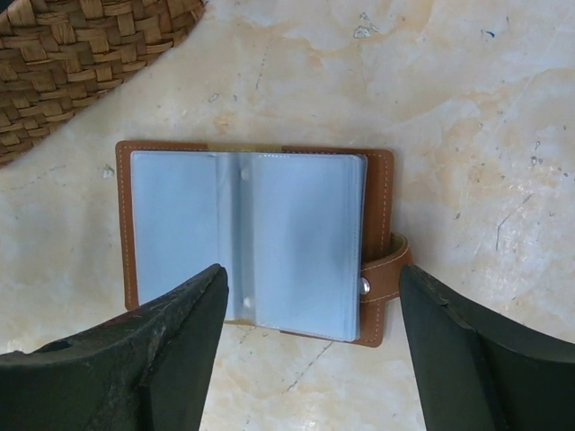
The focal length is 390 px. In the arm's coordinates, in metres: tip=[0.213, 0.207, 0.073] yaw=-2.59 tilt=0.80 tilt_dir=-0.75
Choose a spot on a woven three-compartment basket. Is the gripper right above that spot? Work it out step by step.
Woven three-compartment basket: pixel (62, 48)
Spot straight below the gripper: (339, 250)
Gap right in the picture ≈ -0.117 m
Gap up in the picture ≈ 0.092 m
Picture right, in the arm's axes = (cos(yaw), sin(yaw)) = (cos(-2.59), sin(-2.59)) = (-0.852, -0.524)
Picture up, in the arm's axes = (-sin(yaw), cos(yaw)) = (0.524, -0.852)
Move = gap right · picture right + gap up · picture up = -0.117 · (-0.852, -0.524) + 0.092 · (0.524, -0.852) = (0.148, -0.017) m
Goal = tip + move = (0.213, 0.207) + (0.148, -0.017) = (0.361, 0.190) m
Length of the move = √(0.148² + (-0.017)²) = 0.149 m
Lined up (within 0.02 m)? 0.149 ≥ 0.02, so no
